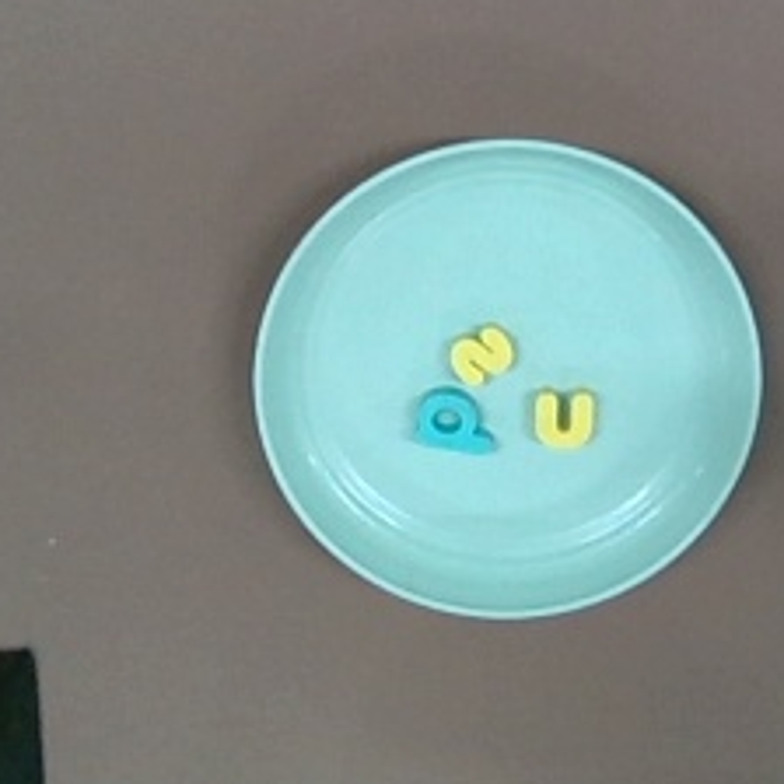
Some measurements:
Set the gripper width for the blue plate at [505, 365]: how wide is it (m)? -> It measures about 0.198 m.
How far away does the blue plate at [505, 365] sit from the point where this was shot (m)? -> Somewhere near 0.547 m.
